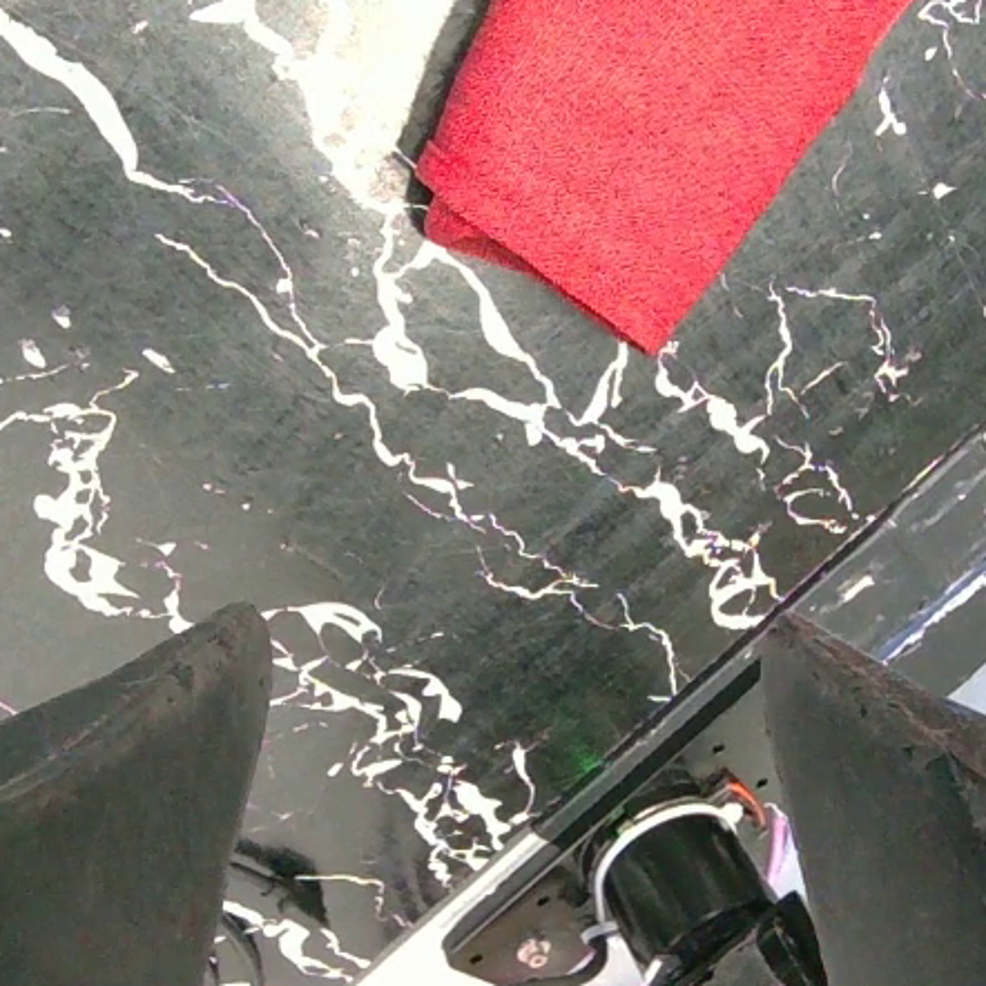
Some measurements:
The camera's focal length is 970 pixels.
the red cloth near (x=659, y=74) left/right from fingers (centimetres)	right by 3.3
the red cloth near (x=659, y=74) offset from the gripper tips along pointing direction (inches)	5.5
